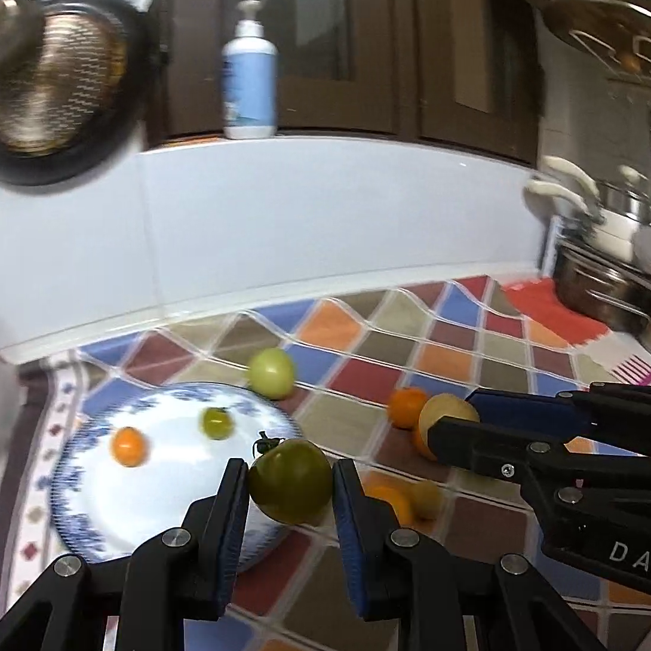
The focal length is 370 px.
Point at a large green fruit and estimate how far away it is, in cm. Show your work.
Location: (292, 481)
Edges: (263, 511), (323, 452)
Size in the image = sqrt((323 - 263)^2 + (511 - 452)^2) = 84 px
Physical size: about 2.8 cm
Distance from the camera = focal length * physical size / size in the image = 370 * 2.8 / 84 = 12.3 cm
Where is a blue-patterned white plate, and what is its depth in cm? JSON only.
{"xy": [109, 507], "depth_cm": 24.8}
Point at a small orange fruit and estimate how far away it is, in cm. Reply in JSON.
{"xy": [129, 445], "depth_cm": 27.7}
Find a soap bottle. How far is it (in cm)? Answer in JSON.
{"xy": [249, 84], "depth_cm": 31.3}
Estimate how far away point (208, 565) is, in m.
0.074
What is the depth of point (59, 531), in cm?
21.6
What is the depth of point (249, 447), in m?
0.306
